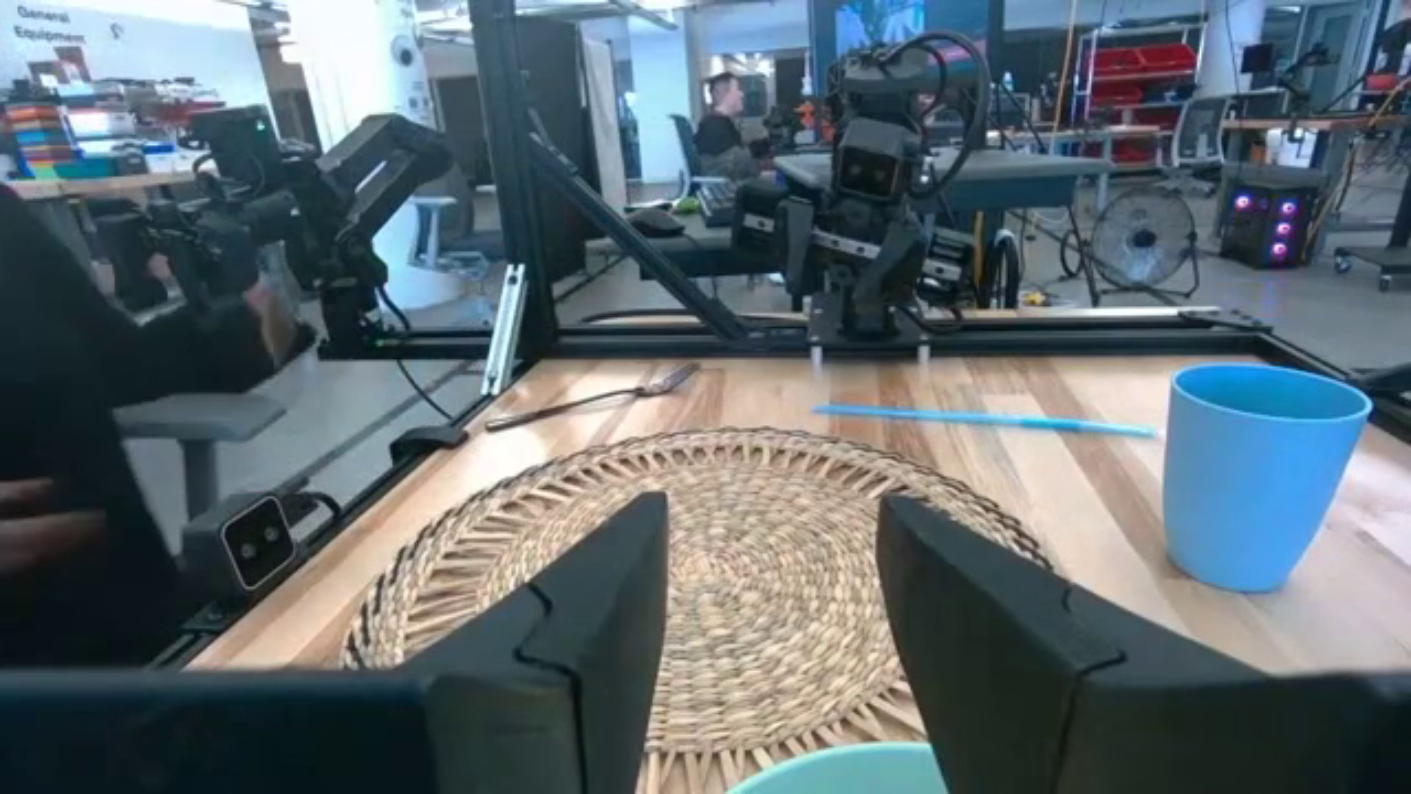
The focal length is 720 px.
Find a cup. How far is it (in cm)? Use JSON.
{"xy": [1266, 422], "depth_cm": 32.4}
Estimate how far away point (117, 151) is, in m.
3.332
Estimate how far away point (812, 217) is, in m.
0.553
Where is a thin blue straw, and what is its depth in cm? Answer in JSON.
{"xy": [1041, 422], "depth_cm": 58.1}
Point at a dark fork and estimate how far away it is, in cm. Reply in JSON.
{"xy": [653, 389], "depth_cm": 71.1}
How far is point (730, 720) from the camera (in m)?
0.295
